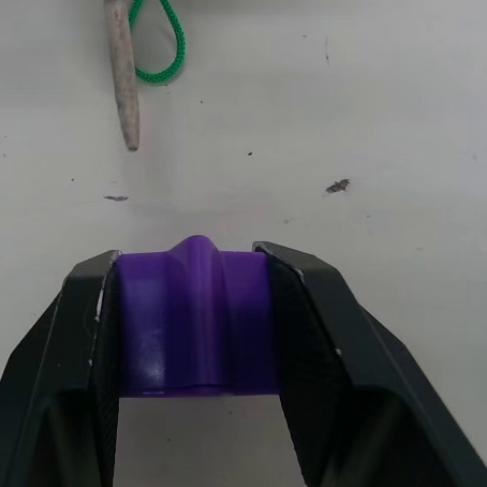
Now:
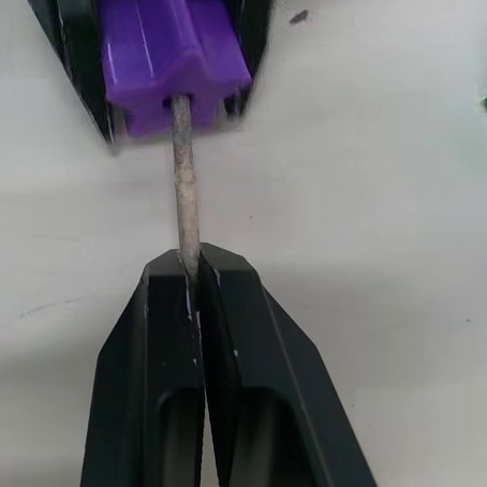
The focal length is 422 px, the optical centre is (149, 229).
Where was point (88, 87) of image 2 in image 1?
moved
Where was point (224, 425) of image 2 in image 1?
on the gripper
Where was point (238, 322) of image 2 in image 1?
on the gripper
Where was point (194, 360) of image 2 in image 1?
on the gripper
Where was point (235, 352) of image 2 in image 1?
on the gripper
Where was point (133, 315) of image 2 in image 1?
on the gripper
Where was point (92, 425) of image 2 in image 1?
on the gripper
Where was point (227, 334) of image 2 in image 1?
on the gripper
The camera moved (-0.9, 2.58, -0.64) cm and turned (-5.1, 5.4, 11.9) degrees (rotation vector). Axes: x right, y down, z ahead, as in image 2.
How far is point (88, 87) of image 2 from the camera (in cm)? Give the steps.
Match in image 1: it moved, so can't triangulate
Estimated depth ≈ 10.0 cm
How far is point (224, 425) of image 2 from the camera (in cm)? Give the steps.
Match in image 1: it moves with the camera, so can't triangulate
Estimated depth ≈ 6.6 cm
